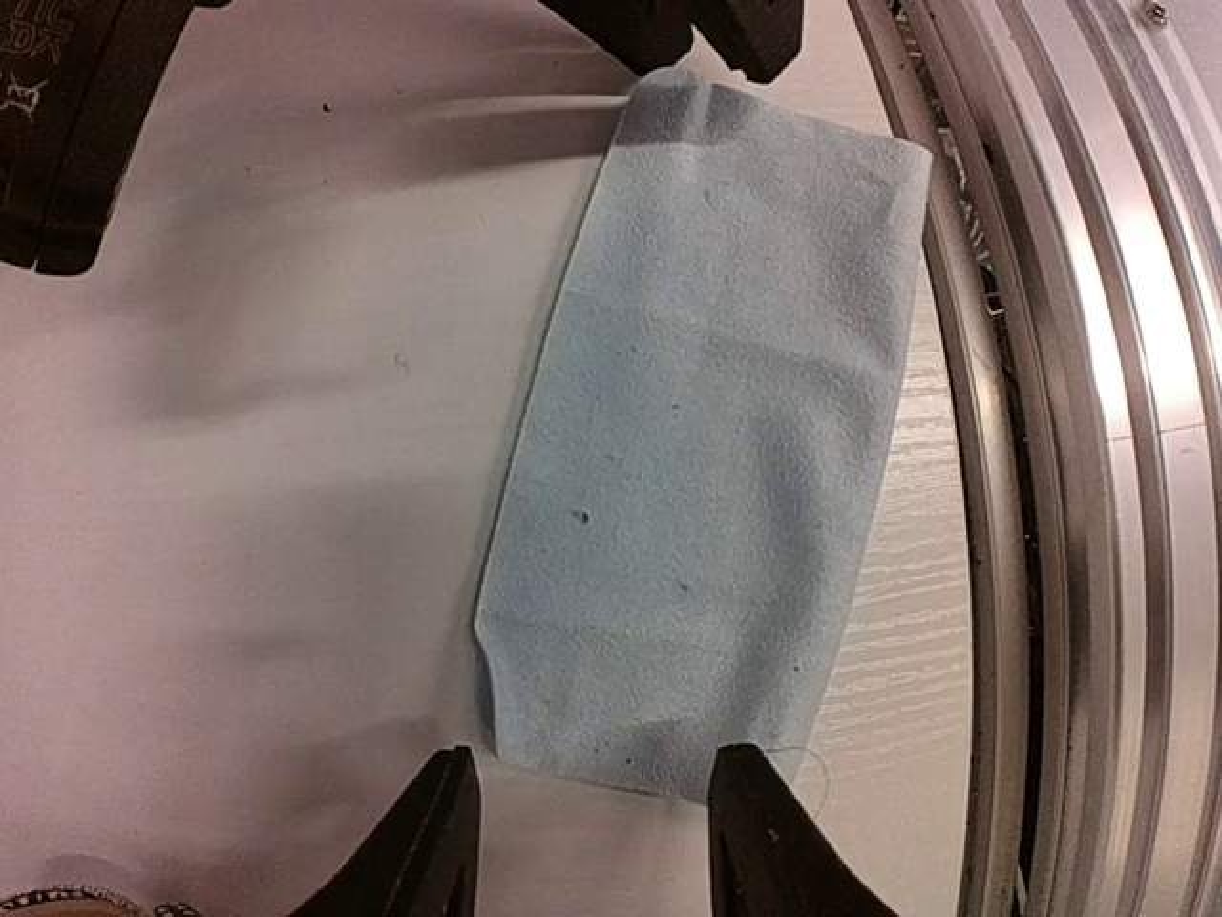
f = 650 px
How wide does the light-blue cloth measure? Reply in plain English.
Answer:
Best guess: 2.7 inches.
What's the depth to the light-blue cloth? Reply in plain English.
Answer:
I'd say 4.7 inches.
